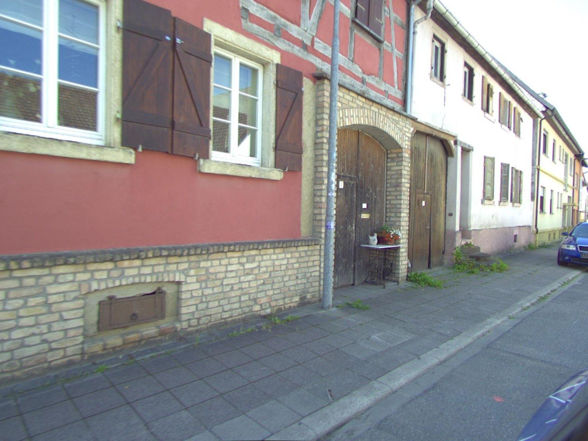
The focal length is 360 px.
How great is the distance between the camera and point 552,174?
71.9 ft

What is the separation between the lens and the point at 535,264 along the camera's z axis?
38.1 feet

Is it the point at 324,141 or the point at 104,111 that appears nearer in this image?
the point at 104,111

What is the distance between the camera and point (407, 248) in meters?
7.78

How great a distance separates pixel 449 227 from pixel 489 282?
259cm

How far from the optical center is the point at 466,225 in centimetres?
1157

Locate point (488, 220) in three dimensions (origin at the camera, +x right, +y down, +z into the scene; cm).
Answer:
(651, 0, 1275)

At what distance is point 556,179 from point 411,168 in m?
19.5

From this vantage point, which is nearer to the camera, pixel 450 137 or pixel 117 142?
pixel 117 142

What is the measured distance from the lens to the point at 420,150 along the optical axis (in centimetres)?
906

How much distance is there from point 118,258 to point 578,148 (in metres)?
35.6

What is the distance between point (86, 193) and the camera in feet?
10.4

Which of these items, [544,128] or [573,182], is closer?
[544,128]

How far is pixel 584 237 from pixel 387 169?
8050mm

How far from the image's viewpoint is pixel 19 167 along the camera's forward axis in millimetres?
2769

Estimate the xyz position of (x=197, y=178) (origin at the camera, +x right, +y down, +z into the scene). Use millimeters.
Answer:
(-1095, -451, 4040)

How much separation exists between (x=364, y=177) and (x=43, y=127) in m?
5.47

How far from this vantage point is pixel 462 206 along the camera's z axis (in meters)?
10.6

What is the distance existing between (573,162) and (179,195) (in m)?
33.9

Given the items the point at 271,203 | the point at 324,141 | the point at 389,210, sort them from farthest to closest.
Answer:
1. the point at 389,210
2. the point at 324,141
3. the point at 271,203

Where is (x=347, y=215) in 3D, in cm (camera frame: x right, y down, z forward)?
(97, -8, 681)

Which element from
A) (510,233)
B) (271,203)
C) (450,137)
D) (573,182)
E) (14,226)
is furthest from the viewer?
(573,182)

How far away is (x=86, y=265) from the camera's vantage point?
122 inches
